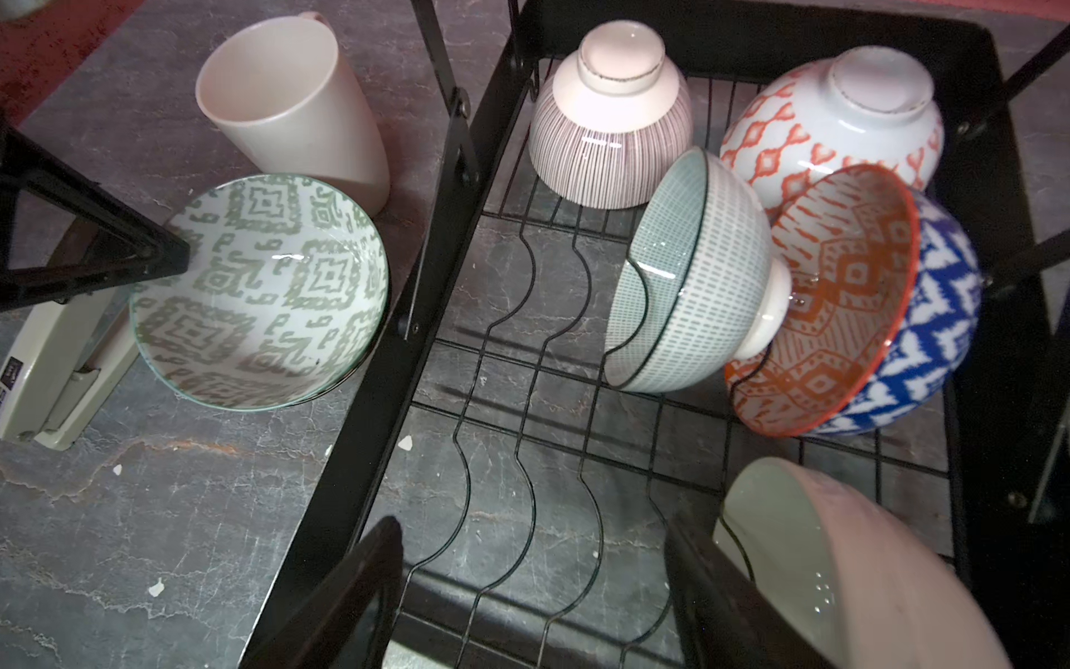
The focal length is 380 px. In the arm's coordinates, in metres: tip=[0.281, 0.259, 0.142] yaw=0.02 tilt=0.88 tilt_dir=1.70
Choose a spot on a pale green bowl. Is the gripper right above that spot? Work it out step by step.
Pale green bowl: pixel (694, 277)
Where the gripper would land: (554, 515)
Offset right in the picture ≈ 0.059 m
Offset up in the picture ≈ 0.076 m
Picture right, in the arm's axes = (cos(yaw), sin(yaw)) = (cos(0.02), sin(0.02)) = (1.000, 0.020)
Picture up, in the arm's axes = (-sin(yaw), cos(yaw)) = (-0.020, 1.000)
Move = offset right × picture right + offset up × picture up = 0.059 × (1.000, 0.020) + 0.076 × (-0.020, 1.000) = (0.057, 0.077) m
Target = tip + move = (0.281, 0.259) + (0.057, 0.077) = (0.338, 0.336) m
Length of the move = √(0.057² + 0.077²) = 0.096 m
Lined up (within 0.02 m)? 0.096 ≥ 0.02, so no
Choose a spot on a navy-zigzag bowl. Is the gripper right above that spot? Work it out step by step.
Navy-zigzag bowl: pixel (938, 324)
Where the gripper would land: (554, 515)
Offset right in the picture ≈ 0.132 m
Offset up in the picture ≈ 0.056 m
Picture right, in the arm's axes = (cos(yaw), sin(yaw)) = (cos(0.02), sin(0.02)) = (1.000, 0.020)
Picture up, in the arm's axes = (-sin(yaw), cos(yaw)) = (-0.020, 1.000)
Move = offset right × picture right + offset up × picture up = 0.132 × (1.000, 0.020) + 0.056 × (-0.020, 1.000) = (0.131, 0.059) m
Target = tip + move = (0.281, 0.259) + (0.131, 0.059) = (0.412, 0.318) m
Length of the move = √(0.131² + 0.059²) = 0.144 m
Lined up (within 0.02 m)? 0.144 ≥ 0.02, so no
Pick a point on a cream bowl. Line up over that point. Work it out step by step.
Cream bowl: pixel (868, 567)
Where the gripper would land: (554, 515)
Offset right in the picture ≈ 0.090 m
Offset up in the picture ≈ -0.008 m
Picture right, in the arm's axes = (cos(yaw), sin(yaw)) = (cos(0.02), sin(0.02)) = (1.000, 0.020)
Picture up, in the arm's axes = (-sin(yaw), cos(yaw)) = (-0.020, 1.000)
Move = offset right × picture right + offset up × picture up = 0.090 × (1.000, 0.020) + (-0.008) × (-0.020, 1.000) = (0.090, -0.006) m
Target = tip + move = (0.281, 0.259) + (0.090, -0.006) = (0.371, 0.253) m
Length of the move = √(0.090² + (-0.006)²) = 0.090 m
Lined up to begin with (within 0.02 m)? 0.090 ≥ 0.02, so no
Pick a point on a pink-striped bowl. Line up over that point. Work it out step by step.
Pink-striped bowl: pixel (608, 145)
Where the gripper would land: (554, 515)
Offset right in the picture ≈ 0.041 m
Offset up in the picture ≈ 0.187 m
Picture right, in the arm's axes = (cos(yaw), sin(yaw)) = (cos(0.02), sin(0.02)) = (1.000, 0.020)
Picture up, in the arm's axes = (-sin(yaw), cos(yaw)) = (-0.020, 1.000)
Move = offset right × picture right + offset up × picture up = 0.041 × (1.000, 0.020) + 0.187 × (-0.020, 1.000) = (0.037, 0.188) m
Target = tip + move = (0.281, 0.259) + (0.037, 0.188) = (0.318, 0.447) m
Length of the move = √(0.037² + 0.188²) = 0.192 m
Lined up to begin with (within 0.02 m)? 0.192 ≥ 0.02, so no
